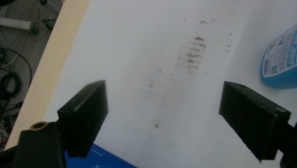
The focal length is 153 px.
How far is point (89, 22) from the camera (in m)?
0.345
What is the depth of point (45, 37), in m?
1.237
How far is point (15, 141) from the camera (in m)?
0.365
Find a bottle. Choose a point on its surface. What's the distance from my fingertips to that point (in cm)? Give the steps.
Where the fingertips would meet: pixel (161, 94), depth ≈ 11.4 cm
Bottle: pixel (280, 59), depth ≈ 20.2 cm
Ahead = object depth − fingertip depth = 20.2 − 11.4 = 8.8 cm
Right of the fingertips ≈ 16.7 cm
Down from the fingertips ≈ -4.1 cm
Distance = √(ahead² + right² + down²) = √(8.8² + 16.7² + (-4.1)²) = 19.3 cm
